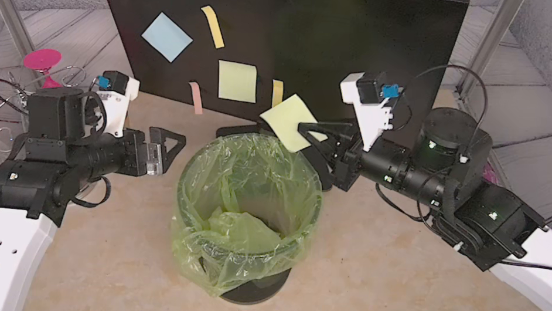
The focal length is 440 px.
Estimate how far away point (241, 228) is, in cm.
70.0
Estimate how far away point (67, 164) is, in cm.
52.8
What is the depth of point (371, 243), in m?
0.943
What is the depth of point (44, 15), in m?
1.092
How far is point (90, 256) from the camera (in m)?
0.924
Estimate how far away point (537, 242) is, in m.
0.457
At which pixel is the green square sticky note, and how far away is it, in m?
(237, 81), 0.829 m
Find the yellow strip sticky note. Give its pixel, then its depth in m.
(218, 38), 0.772 m
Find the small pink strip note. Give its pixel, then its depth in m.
(197, 101), 0.932 m
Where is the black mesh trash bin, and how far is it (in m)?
(246, 203), 0.884 m
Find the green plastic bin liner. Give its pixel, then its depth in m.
(248, 203), 0.883 m
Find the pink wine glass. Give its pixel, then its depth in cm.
(44, 58), 91.0 cm
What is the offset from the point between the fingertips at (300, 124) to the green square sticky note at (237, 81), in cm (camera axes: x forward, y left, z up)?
20.4, 8.7, 8.0
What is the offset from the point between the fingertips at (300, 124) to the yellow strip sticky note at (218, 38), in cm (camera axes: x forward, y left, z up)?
14.8, 12.1, 14.9
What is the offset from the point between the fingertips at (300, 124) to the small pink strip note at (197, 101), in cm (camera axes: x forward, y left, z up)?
30.7, 16.9, 4.7
